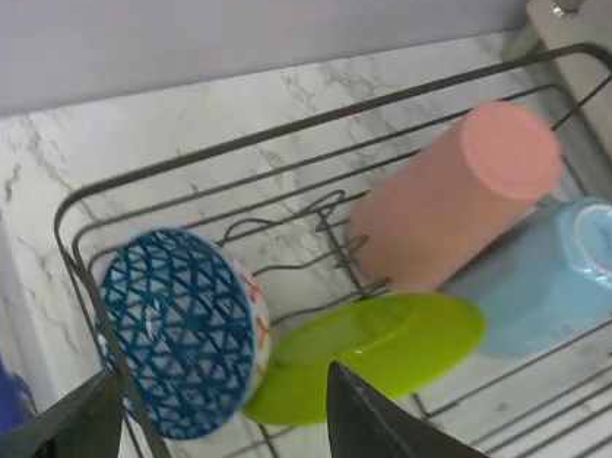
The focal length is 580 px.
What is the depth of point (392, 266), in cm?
39.1
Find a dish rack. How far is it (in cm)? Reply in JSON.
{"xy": [587, 419], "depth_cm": 44.2}
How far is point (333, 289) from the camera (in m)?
0.431
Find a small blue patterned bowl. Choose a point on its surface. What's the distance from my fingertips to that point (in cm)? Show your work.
Where the fingertips would meet: pixel (224, 380), depth ≈ 14.9 cm
Small blue patterned bowl: pixel (187, 312), depth ≈ 31.2 cm
Ahead = object depth - fingertip depth = 31.2 - 14.9 = 16.3 cm
Right of the fingertips ≈ -2.2 cm
Down from the fingertips ≈ -1.6 cm
Total distance = sqrt(ahead^2 + right^2 + down^2) = sqrt(16.3^2 + (-2.2)^2 + (-1.6)^2) = 16.5 cm
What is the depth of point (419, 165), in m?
0.344
